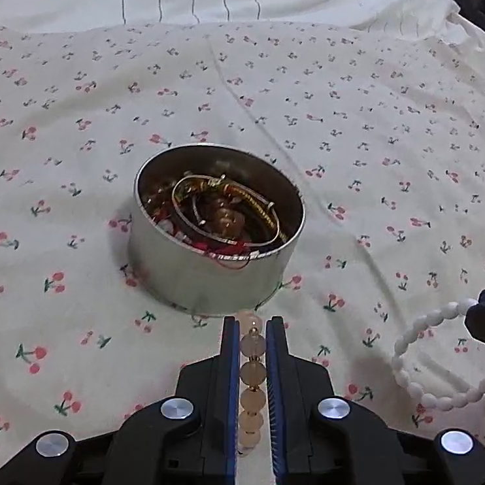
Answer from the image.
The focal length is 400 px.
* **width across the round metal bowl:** 8.3cm
